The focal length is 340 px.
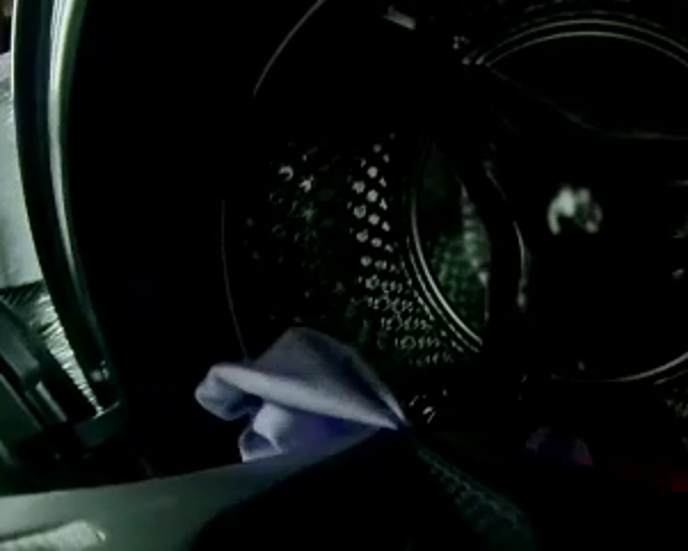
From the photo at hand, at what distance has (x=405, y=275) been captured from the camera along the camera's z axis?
0.532 m

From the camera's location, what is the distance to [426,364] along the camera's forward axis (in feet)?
1.667

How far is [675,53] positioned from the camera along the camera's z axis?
22.6cm

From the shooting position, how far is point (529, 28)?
32.3cm

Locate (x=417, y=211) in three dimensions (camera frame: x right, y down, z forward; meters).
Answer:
(0.112, -0.100, 0.519)

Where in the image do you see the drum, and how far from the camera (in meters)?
(600,213), 0.364 meters

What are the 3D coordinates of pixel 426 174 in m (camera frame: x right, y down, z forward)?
(0.119, -0.150, 0.489)

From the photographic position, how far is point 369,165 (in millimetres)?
459

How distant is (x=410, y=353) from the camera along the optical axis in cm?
50.6

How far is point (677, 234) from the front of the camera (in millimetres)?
290

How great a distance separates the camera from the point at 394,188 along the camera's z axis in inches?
19.55
